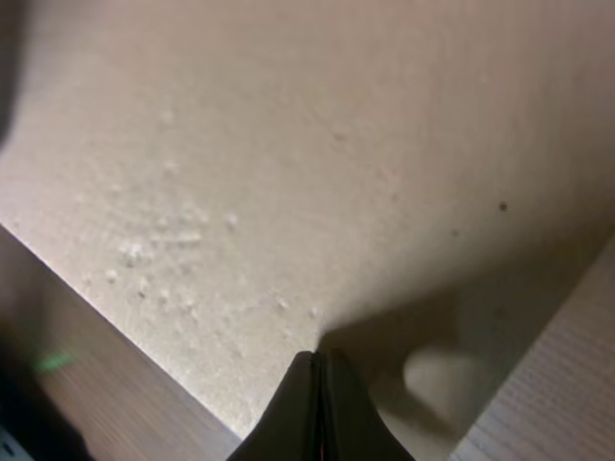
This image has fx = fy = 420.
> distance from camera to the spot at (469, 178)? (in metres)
0.084 m.
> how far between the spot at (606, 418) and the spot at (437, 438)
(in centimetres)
13.5 cm.
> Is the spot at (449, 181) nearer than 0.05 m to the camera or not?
No.
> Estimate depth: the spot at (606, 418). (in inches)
6.8 in.
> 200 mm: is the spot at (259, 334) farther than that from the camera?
No.
